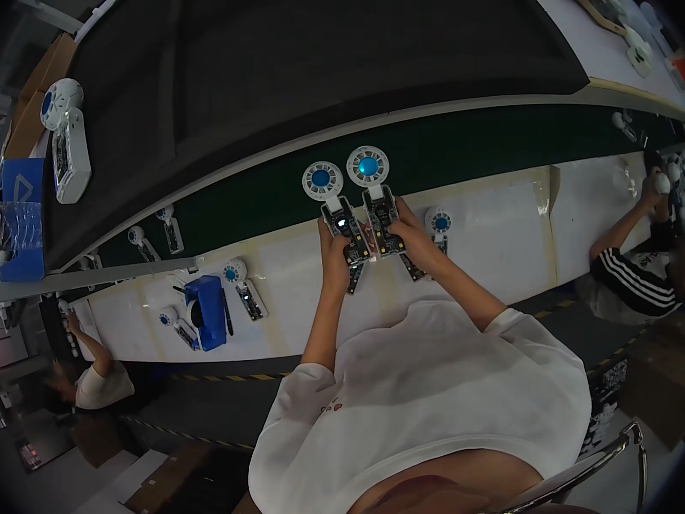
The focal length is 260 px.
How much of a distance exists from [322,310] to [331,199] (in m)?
0.17

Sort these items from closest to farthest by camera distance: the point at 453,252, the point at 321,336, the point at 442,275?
the point at 442,275
the point at 321,336
the point at 453,252

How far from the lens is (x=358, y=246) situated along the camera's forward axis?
40.6 cm

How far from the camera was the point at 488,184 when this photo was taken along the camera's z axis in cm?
56.3

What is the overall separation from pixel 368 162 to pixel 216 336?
24.07 inches

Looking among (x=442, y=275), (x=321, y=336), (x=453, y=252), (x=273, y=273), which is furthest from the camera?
(x=273, y=273)

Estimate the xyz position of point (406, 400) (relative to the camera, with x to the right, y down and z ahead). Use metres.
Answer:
(0.068, 0.149, 0.240)

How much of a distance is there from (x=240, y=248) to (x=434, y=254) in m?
0.51

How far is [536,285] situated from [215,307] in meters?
0.89

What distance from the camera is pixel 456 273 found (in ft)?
1.20

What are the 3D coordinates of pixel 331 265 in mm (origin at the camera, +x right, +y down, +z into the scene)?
(-16, 12, 387)

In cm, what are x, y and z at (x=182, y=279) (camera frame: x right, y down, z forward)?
(-49.4, 7.2, 70.5)

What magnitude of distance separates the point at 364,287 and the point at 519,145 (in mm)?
763

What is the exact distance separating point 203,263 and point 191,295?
11.2 cm

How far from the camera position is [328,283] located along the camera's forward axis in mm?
399

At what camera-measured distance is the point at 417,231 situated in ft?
1.19

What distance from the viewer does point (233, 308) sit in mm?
688

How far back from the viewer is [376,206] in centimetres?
39.4

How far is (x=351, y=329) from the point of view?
633 mm

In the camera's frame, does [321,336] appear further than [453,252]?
No

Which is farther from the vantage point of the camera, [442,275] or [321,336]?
[321,336]

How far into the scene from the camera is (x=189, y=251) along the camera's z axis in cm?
71.5

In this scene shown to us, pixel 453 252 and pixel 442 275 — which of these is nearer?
pixel 442 275
